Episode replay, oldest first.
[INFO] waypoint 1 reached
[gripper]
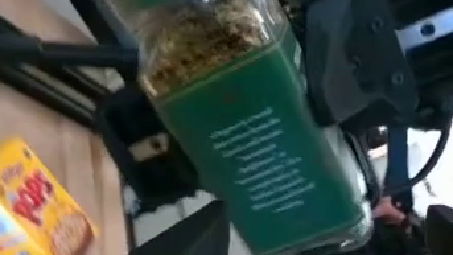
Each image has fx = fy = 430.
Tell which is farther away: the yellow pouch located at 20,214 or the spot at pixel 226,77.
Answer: yellow pouch located at 20,214
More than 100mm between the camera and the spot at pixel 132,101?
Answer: yes
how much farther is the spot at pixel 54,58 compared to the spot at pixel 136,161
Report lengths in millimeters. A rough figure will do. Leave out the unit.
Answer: 260
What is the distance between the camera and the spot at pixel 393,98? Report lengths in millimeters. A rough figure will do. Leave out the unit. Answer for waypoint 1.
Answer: 173
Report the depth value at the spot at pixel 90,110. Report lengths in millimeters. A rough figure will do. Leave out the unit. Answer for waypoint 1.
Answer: 600
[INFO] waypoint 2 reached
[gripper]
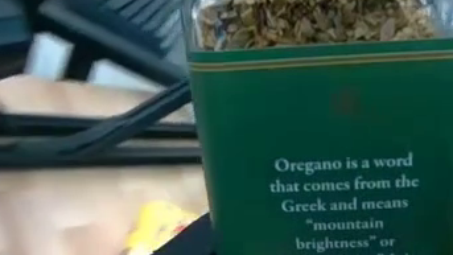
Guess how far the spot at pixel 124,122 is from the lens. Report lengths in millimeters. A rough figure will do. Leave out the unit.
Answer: 504
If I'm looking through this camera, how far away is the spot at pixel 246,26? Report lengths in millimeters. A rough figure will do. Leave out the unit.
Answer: 62
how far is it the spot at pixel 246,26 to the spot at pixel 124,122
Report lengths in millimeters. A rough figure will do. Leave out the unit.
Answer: 457
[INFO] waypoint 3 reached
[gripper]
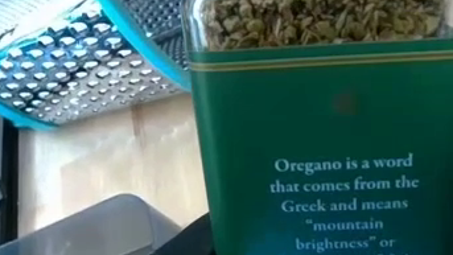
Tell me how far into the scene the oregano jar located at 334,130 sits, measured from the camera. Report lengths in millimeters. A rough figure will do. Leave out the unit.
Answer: 62
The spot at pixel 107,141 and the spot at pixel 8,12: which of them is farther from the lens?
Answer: spot at pixel 107,141
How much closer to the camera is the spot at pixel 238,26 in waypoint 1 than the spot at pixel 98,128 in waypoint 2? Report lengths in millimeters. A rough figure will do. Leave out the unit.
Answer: 383
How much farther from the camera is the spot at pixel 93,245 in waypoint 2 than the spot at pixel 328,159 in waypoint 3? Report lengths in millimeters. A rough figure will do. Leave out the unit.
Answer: 365
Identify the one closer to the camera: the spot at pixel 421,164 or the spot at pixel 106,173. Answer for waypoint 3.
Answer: spot at pixel 421,164
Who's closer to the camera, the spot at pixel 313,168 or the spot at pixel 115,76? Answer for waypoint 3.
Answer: spot at pixel 313,168
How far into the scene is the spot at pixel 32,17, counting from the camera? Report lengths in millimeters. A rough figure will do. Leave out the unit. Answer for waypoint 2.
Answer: 686
